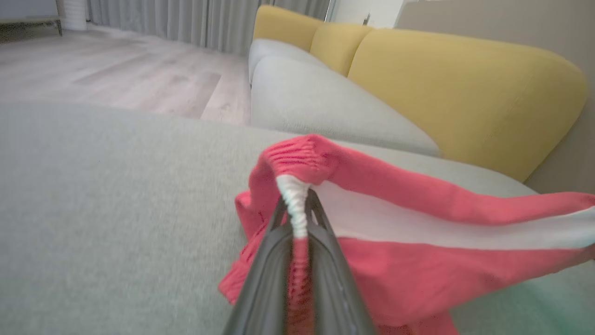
the depth at the yellow backrest near (465, 83)?
Answer:
70.9 centimeters
Tell me how far into the scene the point at (397, 62) sits, measured from the camera.
Answer:
105.0 centimeters
Which is closer to where the photo was taken from, the point at (268, 38) or the point at (333, 85)?
Answer:
the point at (333, 85)
Camera distance of the point at (57, 285)?
Answer:
12.2 centimeters
So how far is the point at (397, 62) from the yellow backrest near (465, 83)?
Answer:
42.2 centimeters
Of the point at (49, 271) and the point at (255, 38), which has the smaller depth?
Answer:
the point at (49, 271)
Straight-line distance, the point at (49, 271) to the point at (51, 31)?
Answer:
316.1 centimeters
